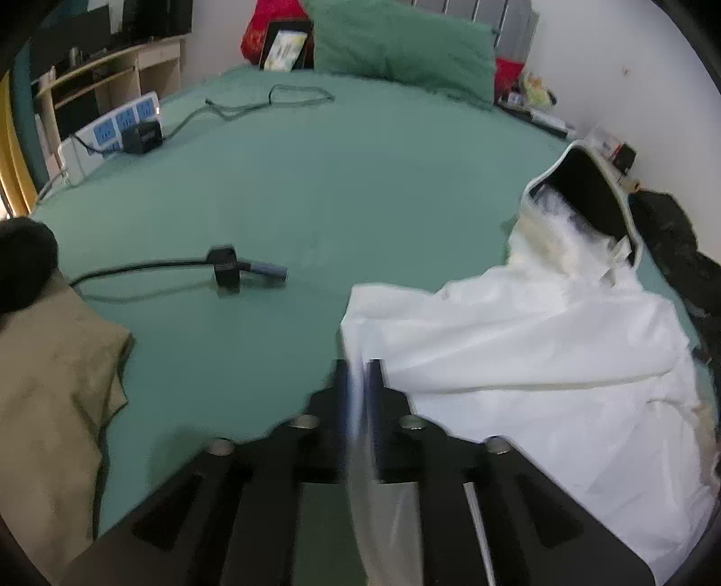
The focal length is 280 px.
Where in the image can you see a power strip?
(122, 122)

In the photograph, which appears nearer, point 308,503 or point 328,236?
point 308,503

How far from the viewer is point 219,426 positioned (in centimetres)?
10.4

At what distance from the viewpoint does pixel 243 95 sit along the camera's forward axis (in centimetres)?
43.4

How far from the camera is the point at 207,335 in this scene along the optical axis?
13.0cm

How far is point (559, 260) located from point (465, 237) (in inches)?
3.61

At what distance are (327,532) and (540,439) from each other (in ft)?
0.364

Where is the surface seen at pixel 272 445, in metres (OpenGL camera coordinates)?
(-0.023, -0.041, -0.066)

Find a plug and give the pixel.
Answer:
[225, 268]

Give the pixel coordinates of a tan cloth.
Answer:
(54, 383)

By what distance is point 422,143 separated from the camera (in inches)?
13.18

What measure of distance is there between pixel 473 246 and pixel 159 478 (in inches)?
9.96

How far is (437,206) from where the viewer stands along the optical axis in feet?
0.768

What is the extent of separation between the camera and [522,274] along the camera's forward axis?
0.592 feet

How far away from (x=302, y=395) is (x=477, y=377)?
8.6 centimetres

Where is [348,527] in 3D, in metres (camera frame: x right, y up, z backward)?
(-0.004, -0.097, -0.086)

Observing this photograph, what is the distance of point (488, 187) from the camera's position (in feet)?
0.927

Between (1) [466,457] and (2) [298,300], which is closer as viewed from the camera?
(1) [466,457]

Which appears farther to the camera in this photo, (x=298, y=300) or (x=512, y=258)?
(x=512, y=258)

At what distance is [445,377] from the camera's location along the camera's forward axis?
125 mm
